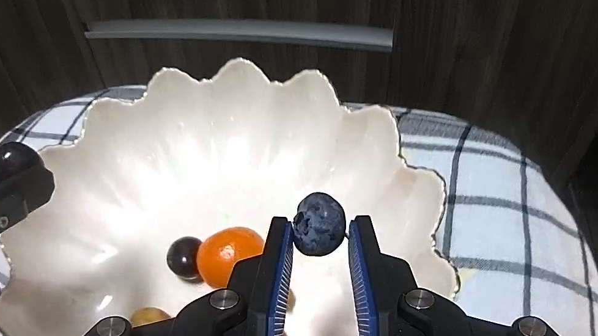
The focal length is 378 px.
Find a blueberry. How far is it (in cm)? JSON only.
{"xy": [320, 224], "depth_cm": 11.5}
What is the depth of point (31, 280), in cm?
17.6
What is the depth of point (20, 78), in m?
0.749
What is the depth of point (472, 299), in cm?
21.3
